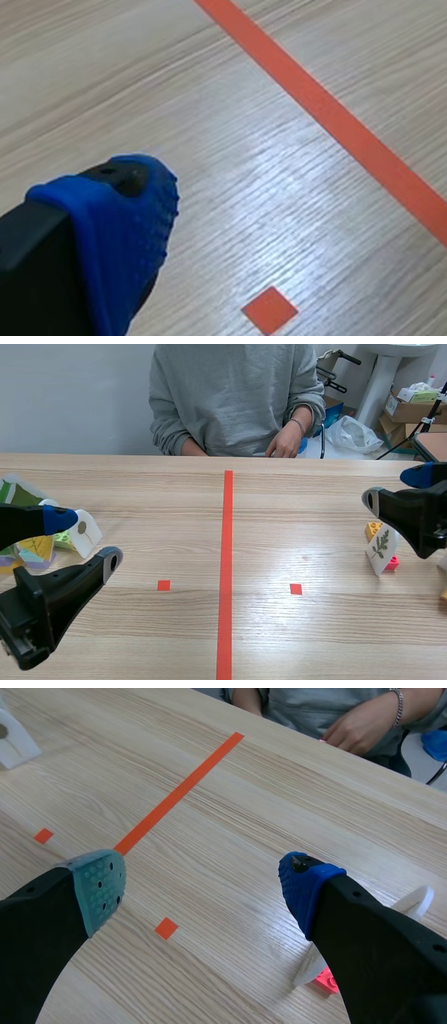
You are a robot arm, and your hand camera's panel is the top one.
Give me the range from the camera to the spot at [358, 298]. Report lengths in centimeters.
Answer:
32.1 cm, roughly.
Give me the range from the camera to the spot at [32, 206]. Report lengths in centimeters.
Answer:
10.1 cm, roughly.
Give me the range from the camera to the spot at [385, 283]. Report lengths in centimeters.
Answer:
32.4 cm, roughly.
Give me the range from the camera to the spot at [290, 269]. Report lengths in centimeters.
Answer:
33.6 cm, roughly.
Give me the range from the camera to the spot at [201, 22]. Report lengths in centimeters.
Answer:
45.4 cm, roughly.
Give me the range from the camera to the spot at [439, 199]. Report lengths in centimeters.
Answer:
34.9 cm, roughly.
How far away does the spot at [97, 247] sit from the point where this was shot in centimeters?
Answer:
10.3 cm.
